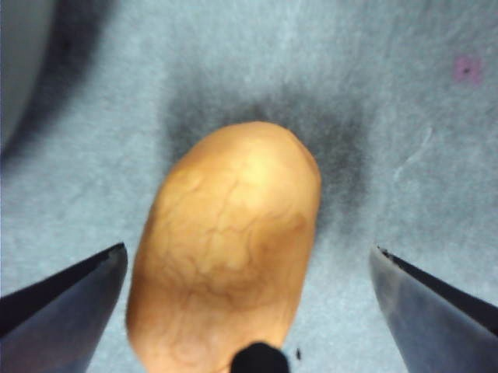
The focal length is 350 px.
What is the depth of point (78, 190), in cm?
15.9
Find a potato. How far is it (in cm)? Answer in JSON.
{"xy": [223, 252], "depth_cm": 9.0}
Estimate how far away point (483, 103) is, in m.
0.134
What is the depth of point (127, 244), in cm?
16.0
